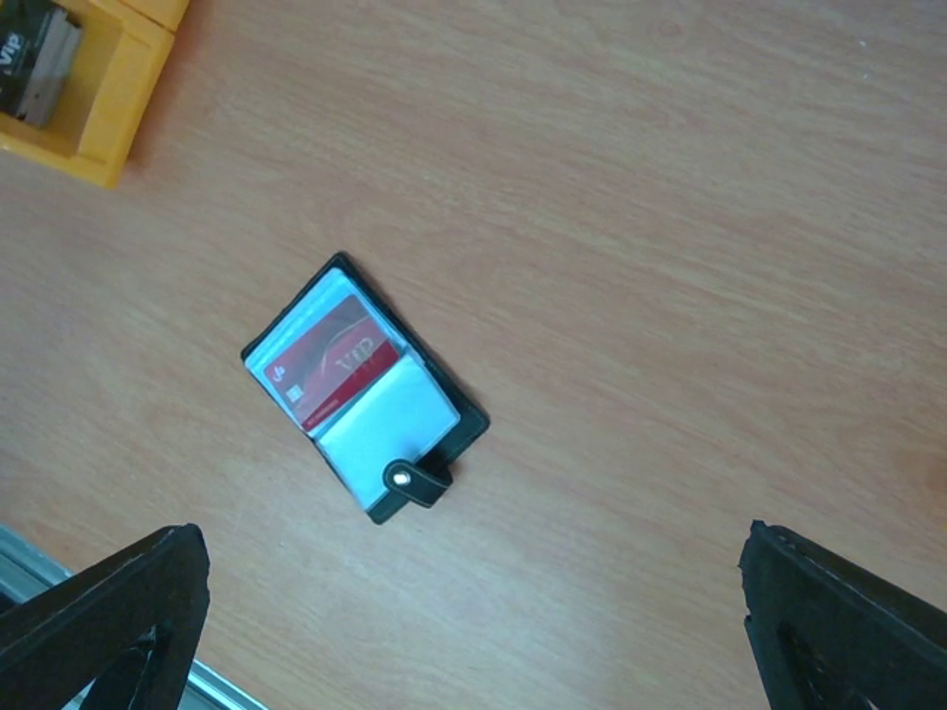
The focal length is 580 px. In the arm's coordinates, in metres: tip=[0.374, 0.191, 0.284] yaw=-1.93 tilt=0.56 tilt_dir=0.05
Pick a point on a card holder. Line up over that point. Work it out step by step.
Card holder: at (363, 388)
Going straight down, the gripper lands at: (581, 428)
Gap right in the picture ≈ -0.139 m
Gap up in the picture ≈ 0.025 m
Picture right, in the arm's axes = (cos(yaw), sin(yaw)) = (cos(-1.93), sin(-1.93)) = (-0.352, -0.936)
Picture up, in the arm's axes = (-sin(yaw), cos(yaw)) = (0.936, -0.352)
Move = gap right × picture right + gap up × picture up = -0.139 × (-0.352, -0.936) + 0.025 × (0.936, -0.352) = (0.072, 0.121) m
New position = tip + move = (0.374, 0.191) + (0.072, 0.121) = (0.446, 0.312) m
Distance to move = √(0.072² + 0.121²) = 0.141 m
Lined up before the move (within 0.02 m)? 0.141 ≥ 0.02, so no
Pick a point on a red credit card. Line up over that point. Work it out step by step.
Red credit card: at (329, 363)
Going straight down, the gripper lands at: (581, 428)
Gap right in the picture ≈ -0.163 m
Gap up in the picture ≈ 0.041 m
Picture right, in the arm's axes = (cos(yaw), sin(yaw)) = (cos(-1.93), sin(-1.93)) = (-0.352, -0.936)
Picture up, in the arm's axes = (-sin(yaw), cos(yaw)) = (0.936, -0.352)
Move = gap right × picture right + gap up × picture up = -0.163 × (-0.352, -0.936) + 0.041 × (0.936, -0.352) = (0.096, 0.138) m
New position = tip + move = (0.374, 0.191) + (0.096, 0.138) = (0.470, 0.329) m
Distance to move = √(0.096² + 0.138²) = 0.168 m
Lined up before the move (within 0.02 m)? 0.168 ≥ 0.02, so no
